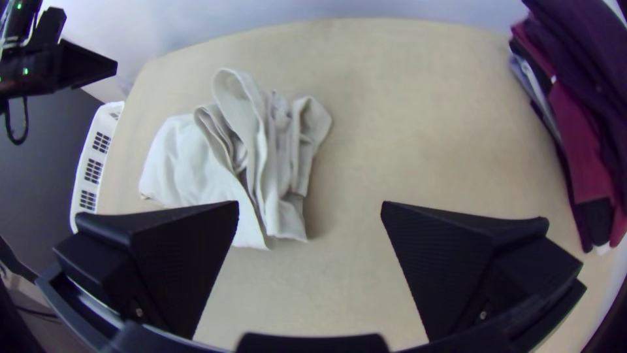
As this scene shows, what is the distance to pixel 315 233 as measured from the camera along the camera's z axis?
22.9 centimetres

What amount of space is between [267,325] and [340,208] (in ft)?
0.57

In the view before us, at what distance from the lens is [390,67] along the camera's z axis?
26.9 cm

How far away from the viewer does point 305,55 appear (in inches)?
12.46

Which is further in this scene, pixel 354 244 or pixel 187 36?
pixel 187 36

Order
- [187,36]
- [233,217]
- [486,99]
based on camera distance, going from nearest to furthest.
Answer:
1. [233,217]
2. [486,99]
3. [187,36]

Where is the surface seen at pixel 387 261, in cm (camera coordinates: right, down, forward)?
(7.4, 11.3, 19.8)

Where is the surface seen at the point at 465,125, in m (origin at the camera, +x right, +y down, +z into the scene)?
(0.175, -0.029, 0.216)

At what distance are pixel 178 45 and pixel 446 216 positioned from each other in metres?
0.71

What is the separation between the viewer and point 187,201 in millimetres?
271

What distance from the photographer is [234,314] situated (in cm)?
22.0

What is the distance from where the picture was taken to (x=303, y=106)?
258mm

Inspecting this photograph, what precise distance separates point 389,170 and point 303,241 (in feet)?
0.39

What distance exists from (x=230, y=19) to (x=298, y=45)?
22.4 cm

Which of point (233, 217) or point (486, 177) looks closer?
point (233, 217)

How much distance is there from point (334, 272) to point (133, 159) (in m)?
0.47

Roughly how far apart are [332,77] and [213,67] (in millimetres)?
245

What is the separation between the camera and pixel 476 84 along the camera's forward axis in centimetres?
22.6

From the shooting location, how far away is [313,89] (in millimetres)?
291

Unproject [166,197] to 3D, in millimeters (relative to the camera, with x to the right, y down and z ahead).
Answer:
(-217, 70, 275)

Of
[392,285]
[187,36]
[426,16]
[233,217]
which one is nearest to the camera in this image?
[233,217]

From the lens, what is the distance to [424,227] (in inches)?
2.70

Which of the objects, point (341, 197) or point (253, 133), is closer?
point (253, 133)
